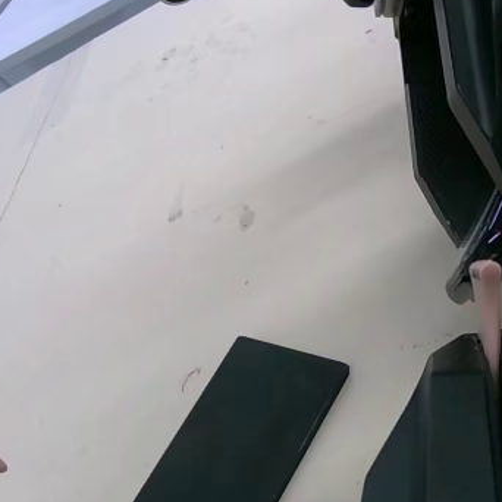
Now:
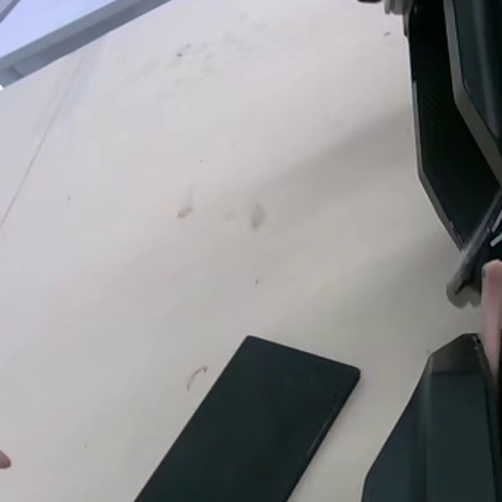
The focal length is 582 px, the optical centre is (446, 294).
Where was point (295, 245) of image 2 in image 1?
[284, 245]
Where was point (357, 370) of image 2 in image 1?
[346, 366]
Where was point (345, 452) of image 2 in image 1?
[338, 448]
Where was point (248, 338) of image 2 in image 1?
[240, 338]
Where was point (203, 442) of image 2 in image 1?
[197, 443]
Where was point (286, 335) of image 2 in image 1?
[277, 334]
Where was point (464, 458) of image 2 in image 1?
on the gripper
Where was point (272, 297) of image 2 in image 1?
[262, 297]
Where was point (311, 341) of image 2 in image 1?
[302, 339]
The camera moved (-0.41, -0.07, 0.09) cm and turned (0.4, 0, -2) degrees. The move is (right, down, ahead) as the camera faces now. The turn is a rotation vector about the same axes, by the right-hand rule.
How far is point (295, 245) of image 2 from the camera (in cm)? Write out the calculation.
Same point in image 1: (284, 245)
Lens distortion: small
Without the rotation = (284, 245) rotated by (-0.4, 0, 2) degrees = (286, 243)
Disparity in x = 286 - 295 = -9 px, too small to triangulate
Estimated depth ≈ 24.1 cm
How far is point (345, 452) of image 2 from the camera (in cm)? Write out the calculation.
Same point in image 1: (338, 448)
Lens distortion: small
Without the rotation = (338, 448) rotated by (-0.4, 0, 2) degrees = (332, 448)
Disparity in x = 332 - 345 = -13 px
Pixels from centre = 332 - 446 = -114 px
Depth = (focal length * move right - pixels from centre * move ahead) / disparity = (582 * (-0.41) - (-114) * 0.09) / (-13) = (-238.62 - (-10.26)) / (-13) = -228.36 / (-13) = 17.6 cm
